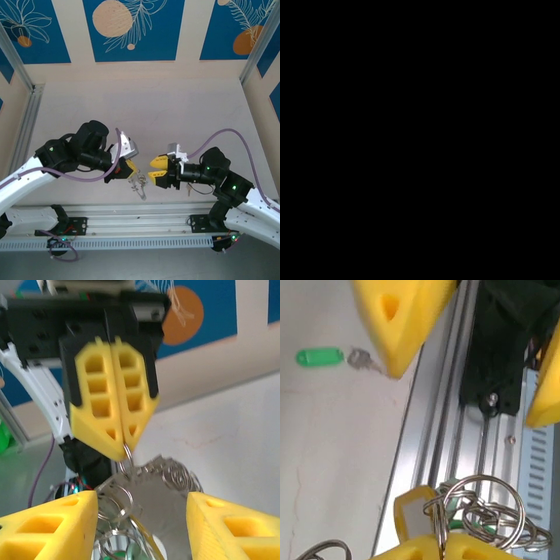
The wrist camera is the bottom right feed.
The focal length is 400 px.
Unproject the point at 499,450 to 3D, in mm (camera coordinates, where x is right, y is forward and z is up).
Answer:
(86, 437, -33)

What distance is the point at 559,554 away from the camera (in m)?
0.41

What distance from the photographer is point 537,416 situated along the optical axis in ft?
0.33

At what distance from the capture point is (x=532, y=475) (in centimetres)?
43.7

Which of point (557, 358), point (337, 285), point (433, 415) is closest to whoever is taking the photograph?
point (557, 358)

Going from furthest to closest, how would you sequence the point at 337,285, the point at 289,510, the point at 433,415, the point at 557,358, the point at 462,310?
1. the point at 462,310
2. the point at 337,285
3. the point at 433,415
4. the point at 289,510
5. the point at 557,358

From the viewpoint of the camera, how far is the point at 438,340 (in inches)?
18.88

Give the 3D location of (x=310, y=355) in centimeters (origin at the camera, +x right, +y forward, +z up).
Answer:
(-11.3, 42.1, 6.7)

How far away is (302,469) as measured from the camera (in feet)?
1.24

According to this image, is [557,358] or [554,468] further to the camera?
[554,468]

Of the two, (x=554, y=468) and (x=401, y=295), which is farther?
(x=554, y=468)

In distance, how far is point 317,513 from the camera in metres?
0.37

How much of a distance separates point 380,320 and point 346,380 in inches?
12.98

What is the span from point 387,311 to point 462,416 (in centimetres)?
34.8

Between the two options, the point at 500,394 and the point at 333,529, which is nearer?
the point at 333,529

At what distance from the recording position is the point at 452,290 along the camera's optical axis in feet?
0.47

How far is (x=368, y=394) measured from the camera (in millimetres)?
425

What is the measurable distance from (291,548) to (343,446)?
0.10 m

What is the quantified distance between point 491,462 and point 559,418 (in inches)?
13.17

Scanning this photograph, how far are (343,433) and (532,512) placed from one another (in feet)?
0.69

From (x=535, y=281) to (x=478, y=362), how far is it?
1.043 ft

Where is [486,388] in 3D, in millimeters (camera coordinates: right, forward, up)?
(76, 455, 36)

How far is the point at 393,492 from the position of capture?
1.293ft
